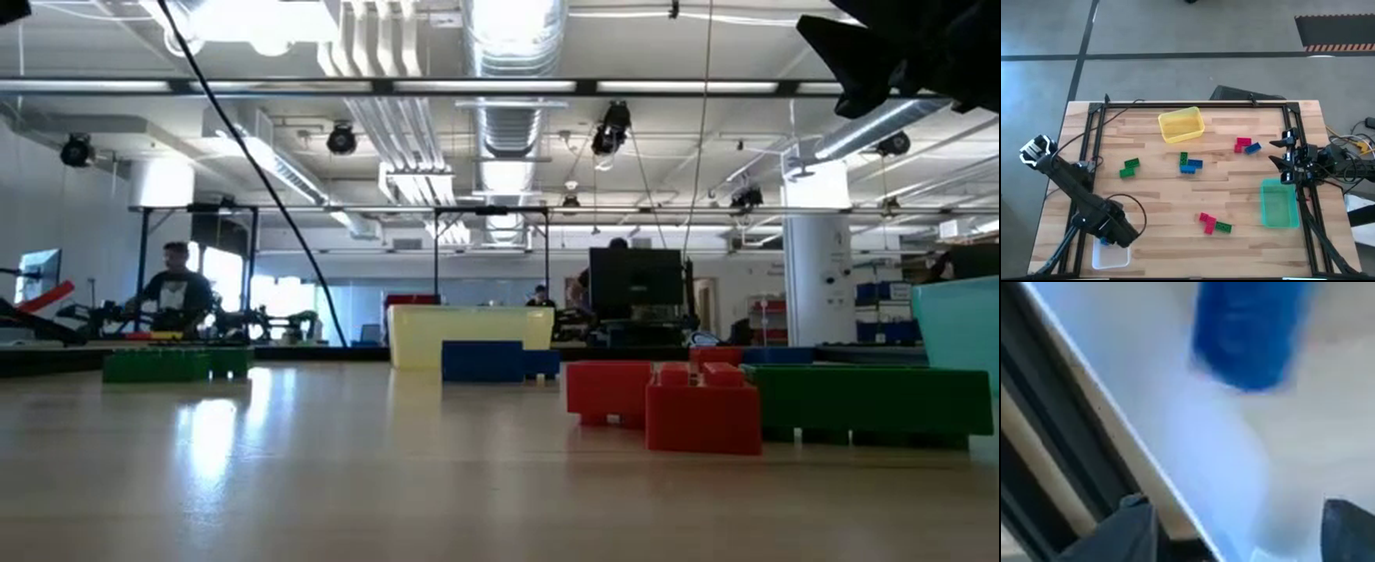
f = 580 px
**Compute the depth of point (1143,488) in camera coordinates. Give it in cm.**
27.6

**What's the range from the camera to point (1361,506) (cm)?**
22.9

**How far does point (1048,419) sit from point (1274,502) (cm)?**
10.2

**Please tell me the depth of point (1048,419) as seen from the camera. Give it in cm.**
24.8

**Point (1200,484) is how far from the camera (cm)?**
19.9

